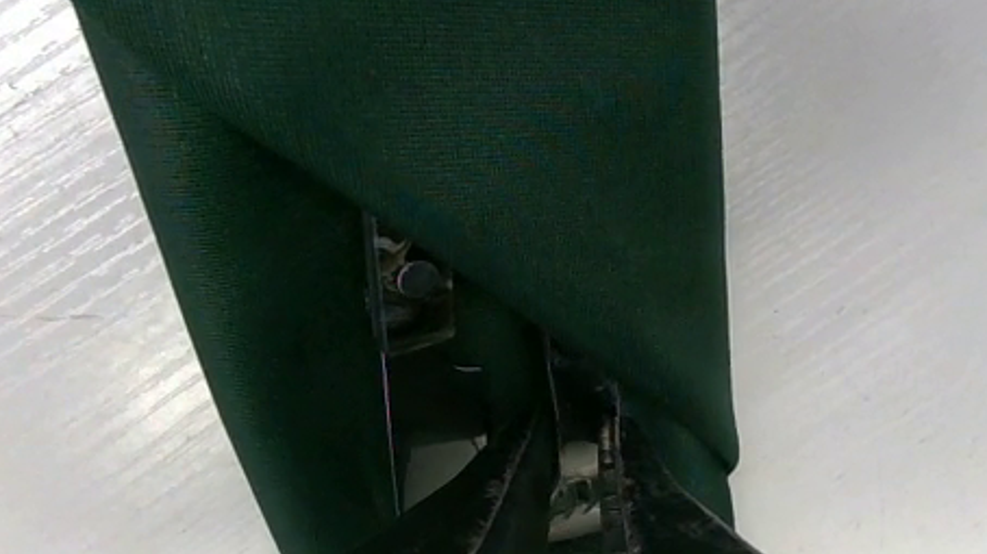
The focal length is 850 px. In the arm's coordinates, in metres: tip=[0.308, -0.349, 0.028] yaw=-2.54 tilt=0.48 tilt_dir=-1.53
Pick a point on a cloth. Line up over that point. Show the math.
Cloth: pixel (429, 18)
Spot straight below the gripper: (571, 426)
Error right in the image ≈ -0.018 m
Error up in the image ≈ 0.069 m
Image right, in the arm's axes = (cos(yaw), sin(yaw)) = (cos(-2.54), sin(-2.54)) = (-0.824, -0.566)
Image up, in the arm's axes = (-sin(yaw), cos(yaw)) = (0.566, -0.824)
Move = error right · image right + error up · image up = -0.018 · (-0.824, -0.566) + 0.069 · (0.566, -0.824) = (0.054, -0.047) m
New position = tip + move = (0.308, -0.349) + (0.054, -0.047) = (0.362, -0.396) m
Length of the move = √(0.054² + (-0.047)²) = 0.072 m
Already lined up (within 0.02 m)? 0.072 ≥ 0.02, so no
